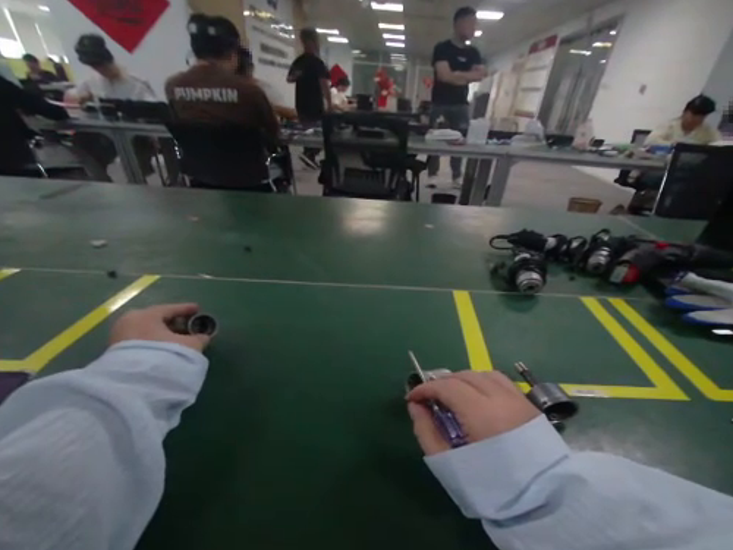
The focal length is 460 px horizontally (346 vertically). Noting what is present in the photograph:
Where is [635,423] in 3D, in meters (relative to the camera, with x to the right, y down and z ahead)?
(0.221, 0.155, 0.331)

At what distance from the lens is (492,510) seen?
202 millimetres

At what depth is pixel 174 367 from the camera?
0.32 meters

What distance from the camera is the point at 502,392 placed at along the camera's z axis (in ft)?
0.83

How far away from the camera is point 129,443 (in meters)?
0.26

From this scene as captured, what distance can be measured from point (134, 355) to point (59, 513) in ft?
0.46

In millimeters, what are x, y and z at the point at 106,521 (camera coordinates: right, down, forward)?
(-132, 161, 203)

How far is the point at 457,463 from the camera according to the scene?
216mm

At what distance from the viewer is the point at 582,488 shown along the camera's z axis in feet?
0.61

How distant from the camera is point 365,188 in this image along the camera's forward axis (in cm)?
273.3

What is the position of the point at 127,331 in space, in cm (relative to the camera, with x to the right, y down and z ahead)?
(-18.6, 6.0, 36.9)

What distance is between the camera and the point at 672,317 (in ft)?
1.81

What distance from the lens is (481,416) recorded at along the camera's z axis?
0.749ft
